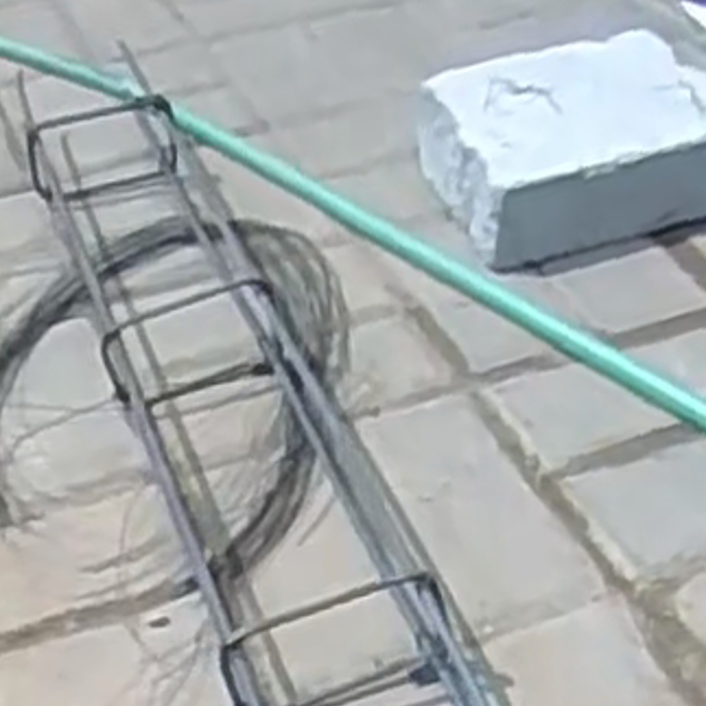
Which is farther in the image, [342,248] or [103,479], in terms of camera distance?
[342,248]

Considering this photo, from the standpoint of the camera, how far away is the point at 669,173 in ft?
3.730

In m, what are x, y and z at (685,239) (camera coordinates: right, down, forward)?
(0.253, -0.086, 1.151)

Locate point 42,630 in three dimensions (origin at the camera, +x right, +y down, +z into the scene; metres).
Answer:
(-0.185, 0.165, 0.880)

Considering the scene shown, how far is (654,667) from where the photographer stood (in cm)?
81.9

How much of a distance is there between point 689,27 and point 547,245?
390 millimetres

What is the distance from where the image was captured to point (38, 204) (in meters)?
1.263

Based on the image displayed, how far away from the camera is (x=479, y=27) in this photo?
4.952 ft

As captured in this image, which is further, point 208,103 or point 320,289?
point 208,103

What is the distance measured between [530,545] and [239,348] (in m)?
0.275

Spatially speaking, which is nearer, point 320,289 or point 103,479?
point 103,479

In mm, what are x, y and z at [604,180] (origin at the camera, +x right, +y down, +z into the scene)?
(185, -127, 1117)

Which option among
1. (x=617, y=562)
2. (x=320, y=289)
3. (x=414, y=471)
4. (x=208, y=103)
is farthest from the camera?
(x=208, y=103)

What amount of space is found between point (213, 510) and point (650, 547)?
0.271 m

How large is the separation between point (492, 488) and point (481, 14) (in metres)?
0.714

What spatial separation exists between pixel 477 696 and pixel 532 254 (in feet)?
1.405

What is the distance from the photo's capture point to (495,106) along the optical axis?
1201 millimetres

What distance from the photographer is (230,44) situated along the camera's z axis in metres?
1.549

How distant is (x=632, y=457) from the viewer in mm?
960

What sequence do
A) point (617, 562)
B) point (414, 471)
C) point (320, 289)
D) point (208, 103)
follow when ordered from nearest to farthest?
point (617, 562) → point (414, 471) → point (320, 289) → point (208, 103)

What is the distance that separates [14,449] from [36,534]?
78mm

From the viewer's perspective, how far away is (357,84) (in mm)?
1530

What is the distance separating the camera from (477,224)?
1136 millimetres
